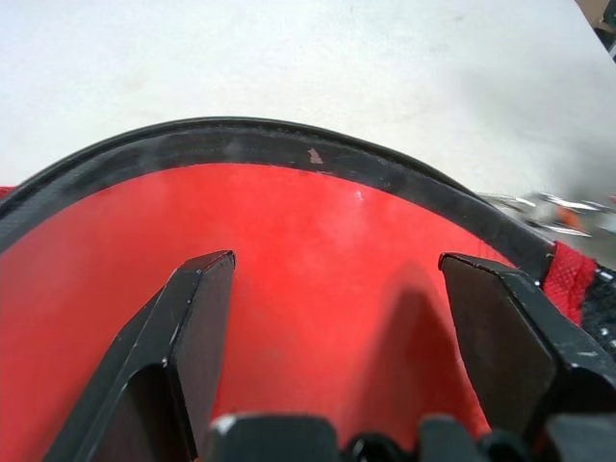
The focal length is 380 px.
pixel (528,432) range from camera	0.07 m.
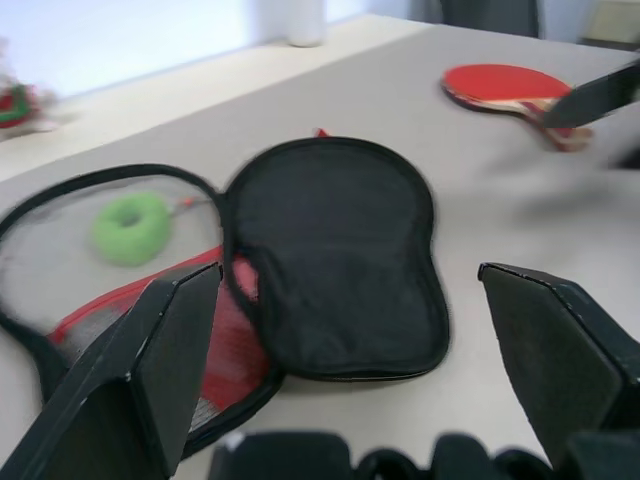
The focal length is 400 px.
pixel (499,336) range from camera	0.10 m.
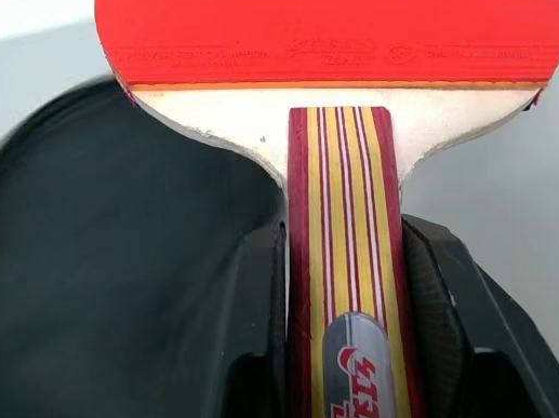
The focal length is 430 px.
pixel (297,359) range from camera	0.07 m.
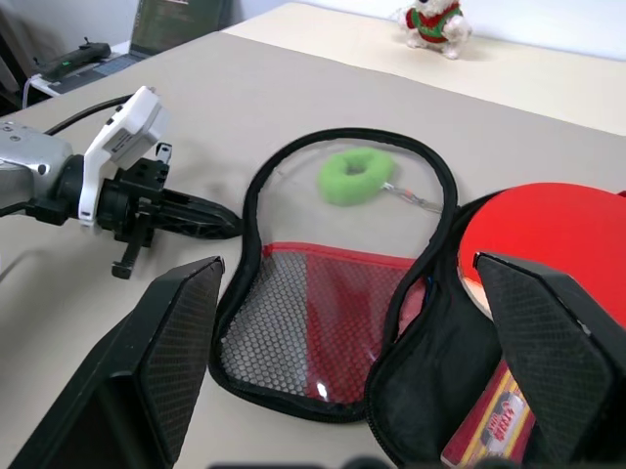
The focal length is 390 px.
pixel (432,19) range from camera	0.49 m.
